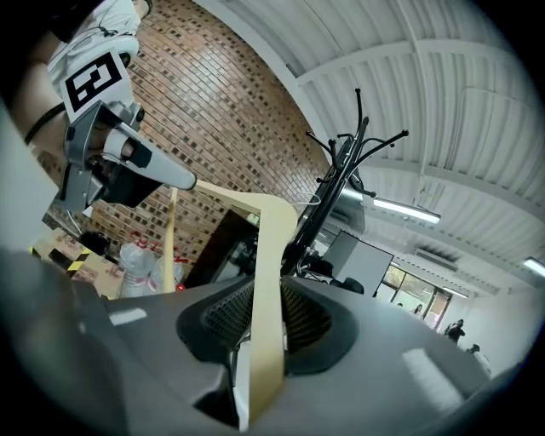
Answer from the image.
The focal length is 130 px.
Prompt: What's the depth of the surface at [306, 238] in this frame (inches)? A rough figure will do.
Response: About 13 inches from the camera.

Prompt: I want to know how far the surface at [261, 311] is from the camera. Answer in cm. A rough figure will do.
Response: The camera is 8 centimetres from the surface at [261, 311].

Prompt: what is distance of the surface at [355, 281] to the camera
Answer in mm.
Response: I'd say 1157 millimetres.

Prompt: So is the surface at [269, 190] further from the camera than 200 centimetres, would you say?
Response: no

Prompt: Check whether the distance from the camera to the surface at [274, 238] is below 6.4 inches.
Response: yes

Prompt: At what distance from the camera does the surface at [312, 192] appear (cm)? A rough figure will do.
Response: Close to 169 centimetres.

